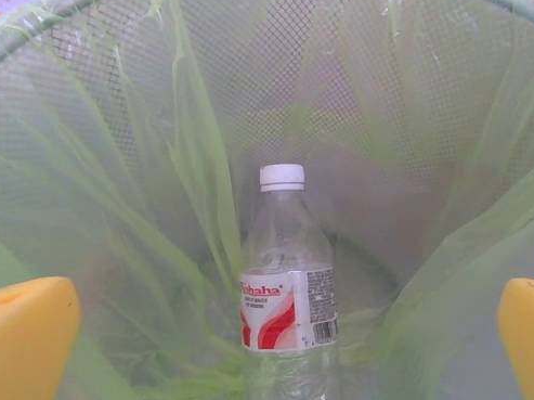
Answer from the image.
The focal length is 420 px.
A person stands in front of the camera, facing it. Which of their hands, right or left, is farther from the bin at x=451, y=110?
right

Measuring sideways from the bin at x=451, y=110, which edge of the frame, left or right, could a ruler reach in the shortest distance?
right

